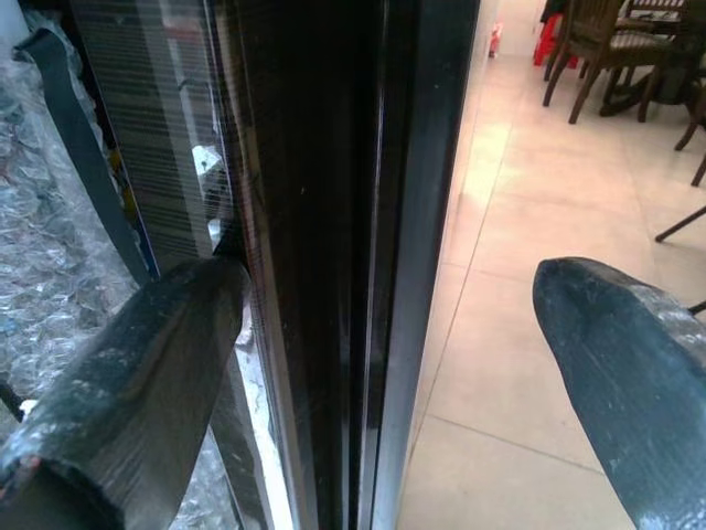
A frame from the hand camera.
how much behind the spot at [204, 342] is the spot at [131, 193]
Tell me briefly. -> Approximately 0.029 metres.
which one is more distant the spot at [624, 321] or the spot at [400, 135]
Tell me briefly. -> The spot at [400, 135], by depth.
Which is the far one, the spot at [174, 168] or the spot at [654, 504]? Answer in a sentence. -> That's the spot at [174, 168].
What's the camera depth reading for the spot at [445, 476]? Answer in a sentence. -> The depth is 0.850 metres.
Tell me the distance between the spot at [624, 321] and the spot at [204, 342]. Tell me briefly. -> approx 0.067 metres
